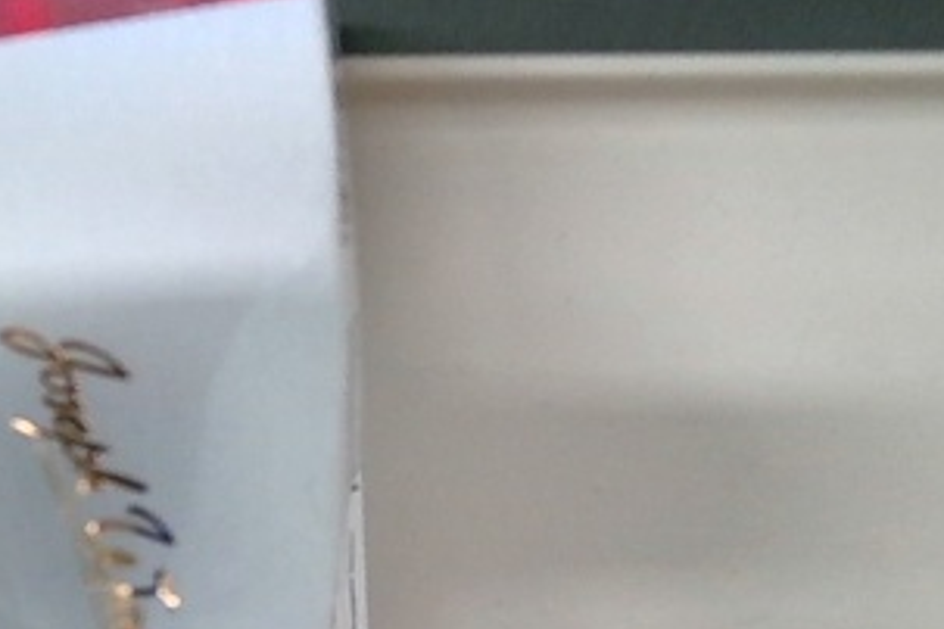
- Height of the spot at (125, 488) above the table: 3.9 inches
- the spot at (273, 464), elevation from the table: 3.9 inches
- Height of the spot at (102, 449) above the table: 3.9 inches
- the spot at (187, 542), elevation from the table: 3.9 inches
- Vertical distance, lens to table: 7.6 inches
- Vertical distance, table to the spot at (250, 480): 3.9 inches
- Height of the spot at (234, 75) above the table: 4.0 inches
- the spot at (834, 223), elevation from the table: 0.0 inches
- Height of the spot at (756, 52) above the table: 0.0 inches
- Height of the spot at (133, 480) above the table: 3.9 inches
